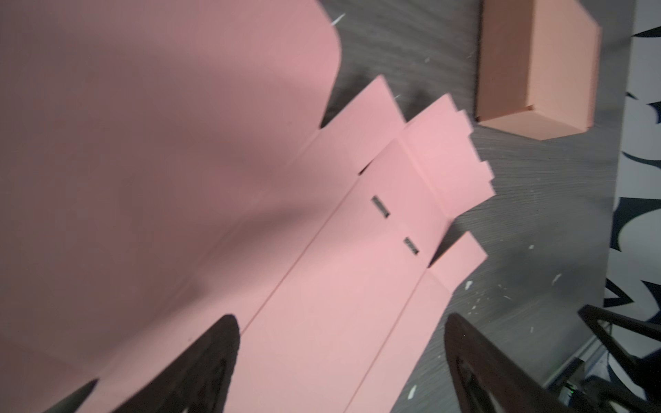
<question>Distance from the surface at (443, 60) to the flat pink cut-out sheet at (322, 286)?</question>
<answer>Straight line: 18.7 cm.</answer>
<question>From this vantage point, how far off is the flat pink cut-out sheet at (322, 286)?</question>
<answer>14.7 cm, roughly.</answer>
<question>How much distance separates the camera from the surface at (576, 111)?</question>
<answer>About 23.0 cm from the camera.</answer>
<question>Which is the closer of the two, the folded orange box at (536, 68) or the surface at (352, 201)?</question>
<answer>Should be the surface at (352, 201).</answer>
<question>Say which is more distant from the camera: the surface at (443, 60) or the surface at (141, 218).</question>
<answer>The surface at (443, 60) lies farther out.</answer>
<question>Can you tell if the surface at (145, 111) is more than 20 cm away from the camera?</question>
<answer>no</answer>
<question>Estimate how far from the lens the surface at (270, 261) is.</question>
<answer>About 12.9 cm.</answer>
